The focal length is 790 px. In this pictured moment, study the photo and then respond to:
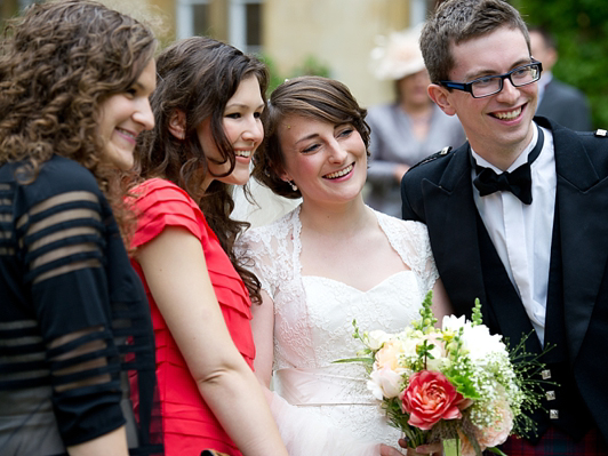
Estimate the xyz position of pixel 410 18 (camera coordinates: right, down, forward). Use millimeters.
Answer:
(1321, -2586, 9779)

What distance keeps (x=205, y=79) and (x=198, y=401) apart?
110cm

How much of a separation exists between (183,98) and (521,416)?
1.72 metres

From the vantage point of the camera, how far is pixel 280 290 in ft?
10.7

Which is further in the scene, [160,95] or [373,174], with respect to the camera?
[373,174]

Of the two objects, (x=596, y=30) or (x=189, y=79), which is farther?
(x=596, y=30)

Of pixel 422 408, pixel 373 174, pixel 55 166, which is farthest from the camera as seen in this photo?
pixel 373 174

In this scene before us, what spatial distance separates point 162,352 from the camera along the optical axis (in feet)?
7.81

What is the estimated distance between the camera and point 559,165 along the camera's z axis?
3.06 m

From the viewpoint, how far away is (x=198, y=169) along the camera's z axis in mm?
2812

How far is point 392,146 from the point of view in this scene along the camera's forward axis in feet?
21.0

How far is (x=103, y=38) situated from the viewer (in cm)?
194

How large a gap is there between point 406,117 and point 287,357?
12.2 ft

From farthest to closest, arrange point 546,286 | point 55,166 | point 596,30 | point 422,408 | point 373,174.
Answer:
point 596,30 → point 373,174 → point 546,286 → point 422,408 → point 55,166

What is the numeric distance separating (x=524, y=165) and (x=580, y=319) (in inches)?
25.0

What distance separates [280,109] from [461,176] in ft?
2.63

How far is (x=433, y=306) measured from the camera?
3254mm

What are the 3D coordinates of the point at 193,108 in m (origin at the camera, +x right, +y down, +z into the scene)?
(-0.38, -0.42, 2.77)

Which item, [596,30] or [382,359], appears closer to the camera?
[382,359]

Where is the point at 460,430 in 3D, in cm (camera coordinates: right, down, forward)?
(52, 67, 264)

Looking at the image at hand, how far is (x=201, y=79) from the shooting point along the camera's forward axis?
2.76m

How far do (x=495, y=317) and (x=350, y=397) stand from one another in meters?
0.66

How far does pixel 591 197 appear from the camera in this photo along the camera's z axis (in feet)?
9.66
